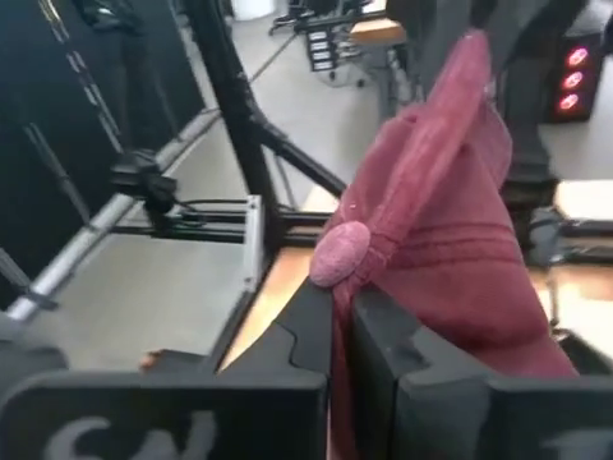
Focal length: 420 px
<question>In this picture, how far from the camera is the spot at pixel <31, 45>? No need to be exact.</question>
<answer>About 7 feet</answer>
<question>Can you see whether the spot at pixel <189, 86> or the small top button located at <339, 251> is farther from the camera?</question>
<answer>The spot at pixel <189, 86></answer>
<question>What's the range from the camera to the spot at pixel <81, 235>? No need to be exact.</question>
<answer>About 8 feet</answer>
<question>Does the camera see the spot at pixel <510, 288> from a shorter distance than the spot at pixel <279, 294>? Yes or no?</question>
<answer>Yes</answer>
<question>Distance from camera: which is greater, the spot at pixel <510, 263> or the spot at pixel <157, 60>?</question>
<answer>The spot at pixel <157, 60></answer>
